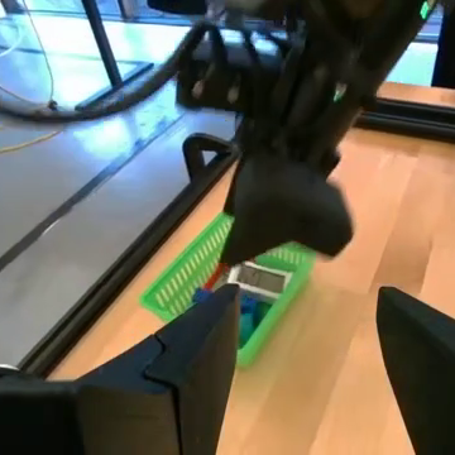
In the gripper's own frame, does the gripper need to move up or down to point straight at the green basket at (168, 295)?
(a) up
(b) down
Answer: (b) down
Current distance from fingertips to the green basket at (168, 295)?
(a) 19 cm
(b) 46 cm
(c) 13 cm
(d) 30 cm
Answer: (d) 30 cm
